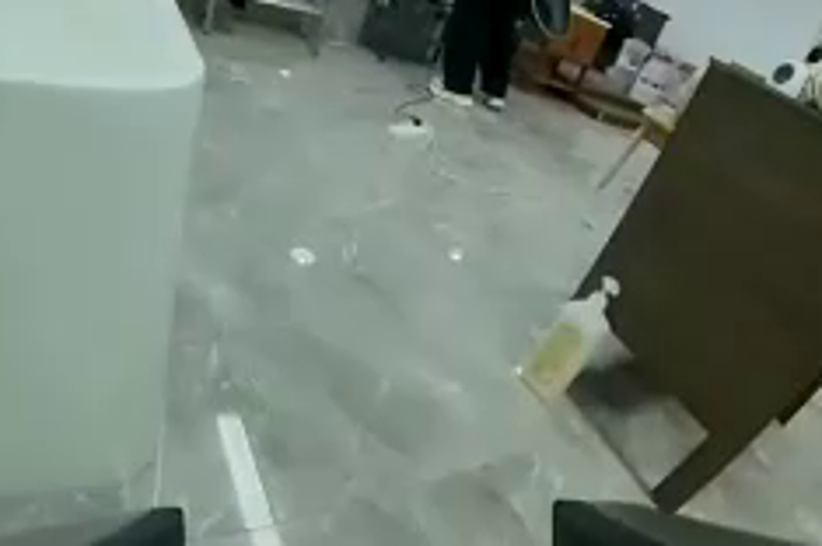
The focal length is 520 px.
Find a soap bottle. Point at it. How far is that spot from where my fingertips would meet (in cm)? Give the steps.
Where the fingertips would meet: pixel (423, 493), depth: about 11.0 cm
Soap bottle: pixel (564, 351), depth: about 103.4 cm
Ahead = object depth - fingertip depth = 103.4 - 11.0 = 92.4 cm
Right of the fingertips: about 35.6 cm
Down from the fingertips: about 15.1 cm
Distance = sqrt(ahead^2 + right^2 + down^2) = sqrt(92.4^2 + 35.6^2 + 15.1^2) = 100.2 cm
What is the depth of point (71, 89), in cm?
35.3
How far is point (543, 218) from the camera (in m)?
1.98
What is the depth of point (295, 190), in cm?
153.2
